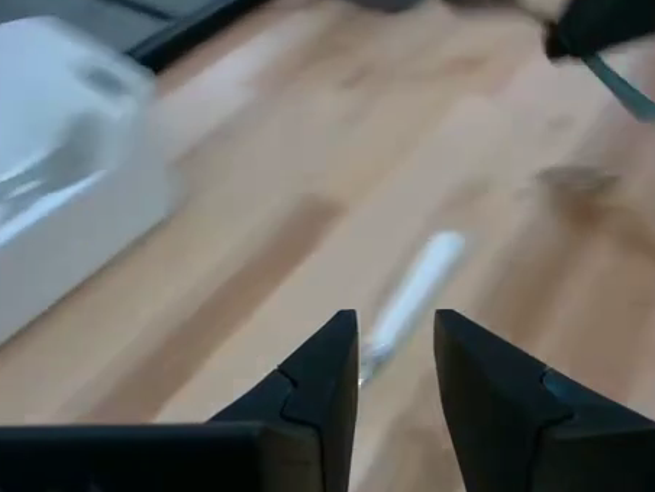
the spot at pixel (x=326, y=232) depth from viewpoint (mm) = 285
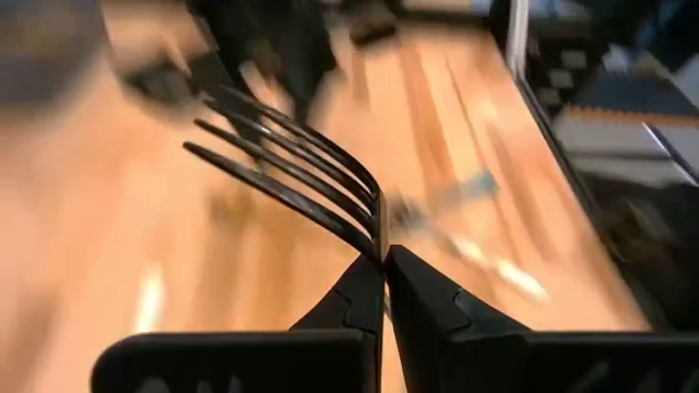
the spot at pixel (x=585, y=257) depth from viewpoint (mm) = 359
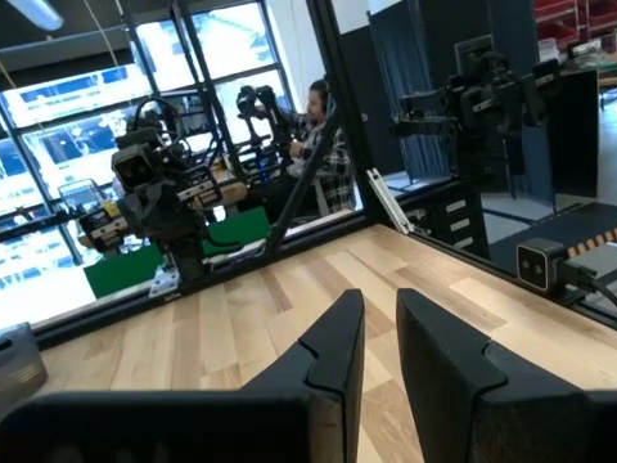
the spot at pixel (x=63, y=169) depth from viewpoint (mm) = 3745
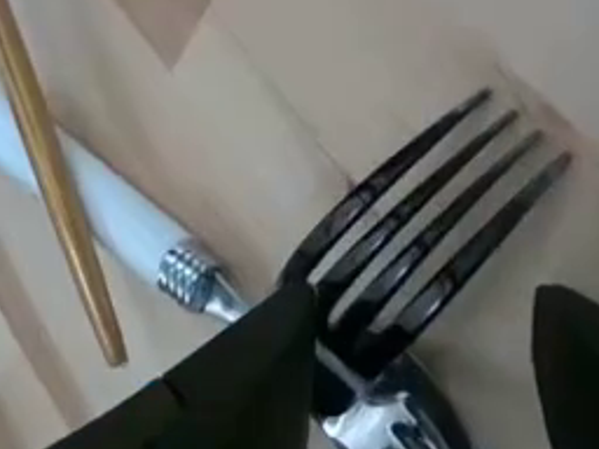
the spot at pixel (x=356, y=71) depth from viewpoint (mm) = 125
